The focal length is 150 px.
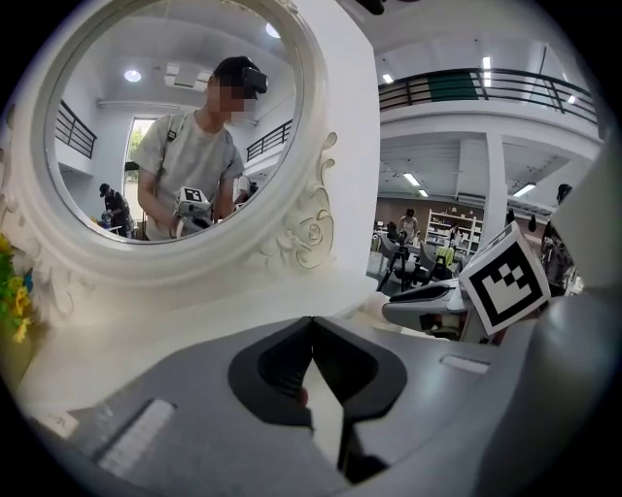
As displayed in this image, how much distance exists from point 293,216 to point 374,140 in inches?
19.40

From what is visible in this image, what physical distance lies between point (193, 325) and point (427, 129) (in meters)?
2.819

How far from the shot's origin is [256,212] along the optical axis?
0.638 ft

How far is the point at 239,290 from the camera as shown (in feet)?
0.710

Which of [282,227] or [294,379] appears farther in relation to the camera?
[282,227]

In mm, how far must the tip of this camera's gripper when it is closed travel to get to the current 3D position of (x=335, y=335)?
34

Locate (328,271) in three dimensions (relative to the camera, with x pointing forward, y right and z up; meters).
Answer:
(0.353, 0.048, -0.061)

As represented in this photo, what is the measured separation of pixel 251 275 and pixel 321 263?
0.160m

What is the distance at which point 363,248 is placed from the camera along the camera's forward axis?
21.39 inches

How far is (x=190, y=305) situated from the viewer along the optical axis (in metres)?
0.166

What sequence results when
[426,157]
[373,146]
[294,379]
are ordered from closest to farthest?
[294,379], [373,146], [426,157]

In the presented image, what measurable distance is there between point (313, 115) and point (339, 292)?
13.08 inches

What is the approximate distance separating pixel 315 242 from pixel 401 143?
289.0 centimetres

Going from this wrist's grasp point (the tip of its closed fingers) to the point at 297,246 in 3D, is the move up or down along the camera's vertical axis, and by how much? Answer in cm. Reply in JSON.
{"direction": "up", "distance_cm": 5.4}

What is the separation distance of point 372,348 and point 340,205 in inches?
13.13

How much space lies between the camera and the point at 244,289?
22.2 centimetres

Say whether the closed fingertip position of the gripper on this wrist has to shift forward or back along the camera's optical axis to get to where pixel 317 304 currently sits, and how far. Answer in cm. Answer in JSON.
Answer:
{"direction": "forward", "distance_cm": 11.0}

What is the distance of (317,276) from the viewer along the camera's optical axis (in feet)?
1.053

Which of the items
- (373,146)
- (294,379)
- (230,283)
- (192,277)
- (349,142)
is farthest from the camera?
(373,146)

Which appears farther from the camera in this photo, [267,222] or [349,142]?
[349,142]

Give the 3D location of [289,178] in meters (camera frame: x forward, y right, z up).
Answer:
(0.216, -0.032, 0.107)

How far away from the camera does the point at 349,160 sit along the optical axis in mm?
344

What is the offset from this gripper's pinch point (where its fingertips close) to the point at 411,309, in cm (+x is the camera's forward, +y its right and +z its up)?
(3.5, 11.2, -2.1)

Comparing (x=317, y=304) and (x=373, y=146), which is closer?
(x=317, y=304)

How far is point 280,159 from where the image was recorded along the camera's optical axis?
230mm

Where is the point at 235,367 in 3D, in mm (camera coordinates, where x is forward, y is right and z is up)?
(48, -31, -51)

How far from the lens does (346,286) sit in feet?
0.921
